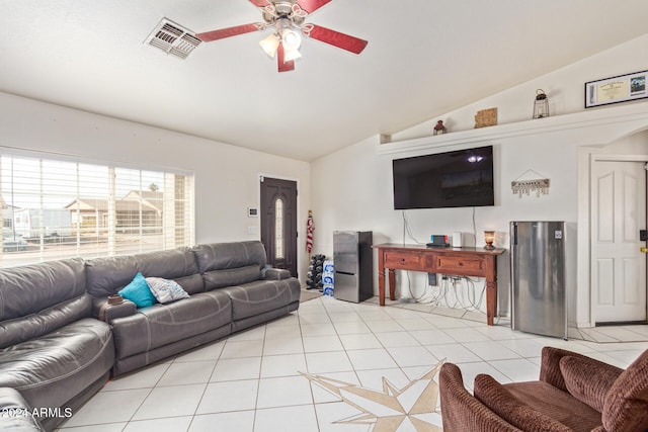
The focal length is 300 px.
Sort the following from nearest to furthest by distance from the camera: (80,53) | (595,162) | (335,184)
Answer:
(80,53), (595,162), (335,184)

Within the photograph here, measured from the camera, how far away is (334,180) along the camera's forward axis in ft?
18.6

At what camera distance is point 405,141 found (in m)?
4.66

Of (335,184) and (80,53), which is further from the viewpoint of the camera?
(335,184)

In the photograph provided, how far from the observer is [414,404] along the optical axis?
6.96 feet

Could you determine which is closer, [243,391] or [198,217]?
[243,391]

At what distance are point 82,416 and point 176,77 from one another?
2738mm

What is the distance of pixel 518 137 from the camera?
3812 mm

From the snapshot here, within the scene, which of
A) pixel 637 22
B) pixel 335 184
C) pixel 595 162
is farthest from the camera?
pixel 335 184

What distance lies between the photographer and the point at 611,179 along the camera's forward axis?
362 cm

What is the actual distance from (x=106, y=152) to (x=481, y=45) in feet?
13.1

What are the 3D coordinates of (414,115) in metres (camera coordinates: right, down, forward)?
(1.32, -1.47, 4.42)

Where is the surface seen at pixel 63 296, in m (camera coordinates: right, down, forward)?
(-2.23, 0.69, 2.59)

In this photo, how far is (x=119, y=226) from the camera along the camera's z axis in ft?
11.4

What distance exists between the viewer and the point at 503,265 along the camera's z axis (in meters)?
3.90

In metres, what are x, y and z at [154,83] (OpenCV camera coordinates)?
(-1.59, -1.24, 2.83)

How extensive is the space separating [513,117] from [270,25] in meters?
3.43

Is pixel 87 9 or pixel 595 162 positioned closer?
pixel 87 9

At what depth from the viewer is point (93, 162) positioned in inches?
126

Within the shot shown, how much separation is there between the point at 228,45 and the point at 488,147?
3.29 metres

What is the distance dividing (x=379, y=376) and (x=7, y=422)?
7.25ft

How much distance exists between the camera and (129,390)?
2.33 metres

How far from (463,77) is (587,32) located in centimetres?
114
